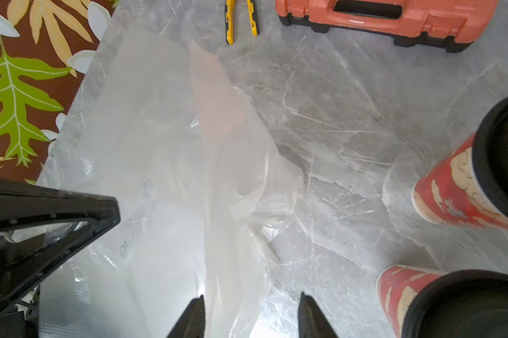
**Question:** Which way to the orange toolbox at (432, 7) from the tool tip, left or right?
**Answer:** right

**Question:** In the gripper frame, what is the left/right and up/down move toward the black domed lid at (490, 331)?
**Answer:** 12.1 centimeters to the right, then 2.8 centimeters down

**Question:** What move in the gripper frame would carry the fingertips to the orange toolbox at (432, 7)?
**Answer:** 21.7 centimeters to the right, then 13.2 centimeters up, then 27.0 centimeters forward

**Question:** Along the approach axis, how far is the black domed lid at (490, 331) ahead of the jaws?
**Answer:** 1.1 centimeters

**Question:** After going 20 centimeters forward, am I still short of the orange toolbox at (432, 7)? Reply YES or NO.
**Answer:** YES

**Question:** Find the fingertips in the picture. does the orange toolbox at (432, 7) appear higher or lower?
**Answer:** higher

